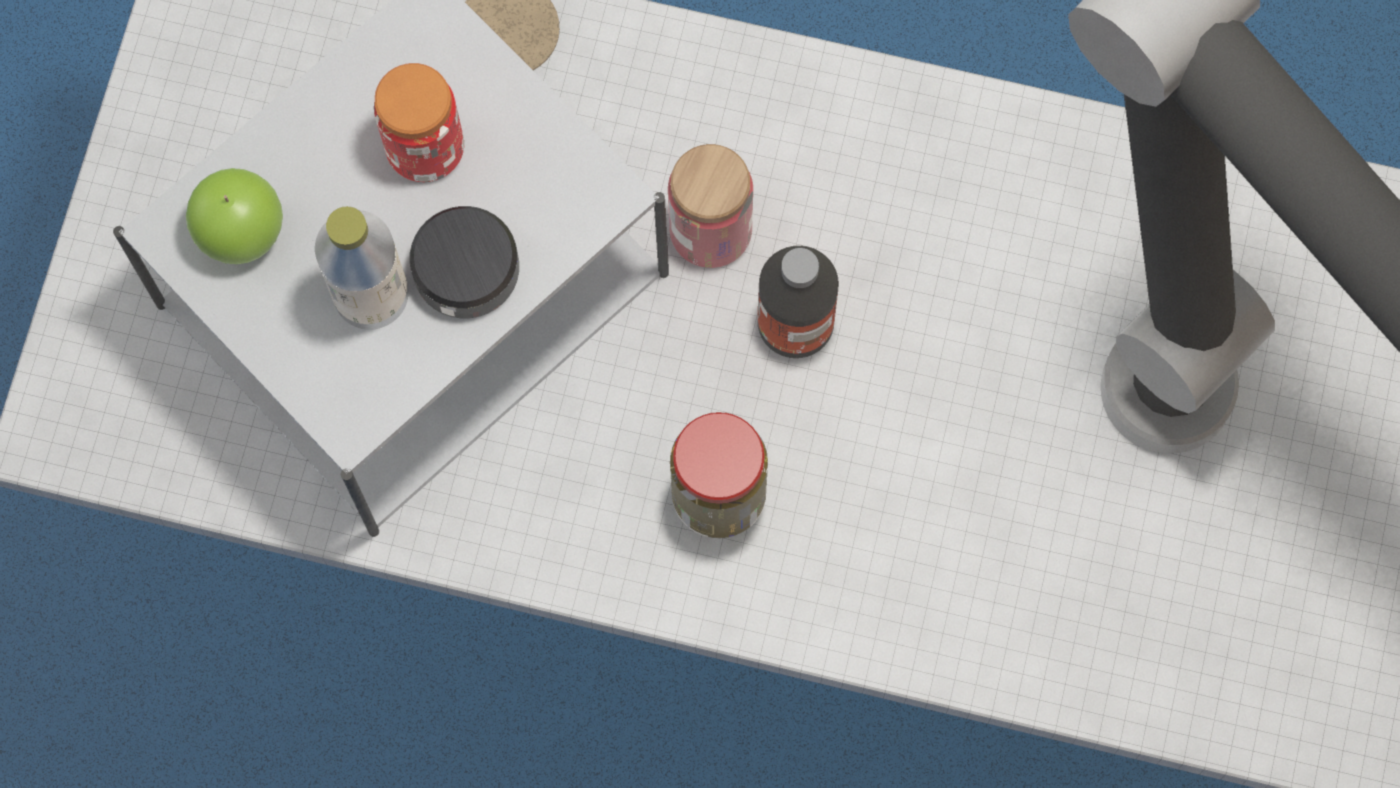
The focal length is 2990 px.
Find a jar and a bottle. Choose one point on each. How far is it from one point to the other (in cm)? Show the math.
Jar: at (718, 475), depth ≈ 239.5 cm
Bottle: at (361, 268), depth ≈ 224.4 cm
Offset in the image plane ≈ 31.3 cm
Depth offset = 239.5 − 224.4 = 15.1 cm
Distance = √(offset in the image plane² + depth offset²) = √(31.3² + 15.1²) = 34.8 cm
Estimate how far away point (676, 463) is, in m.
2.40
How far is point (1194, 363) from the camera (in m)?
2.34
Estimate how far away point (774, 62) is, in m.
2.63
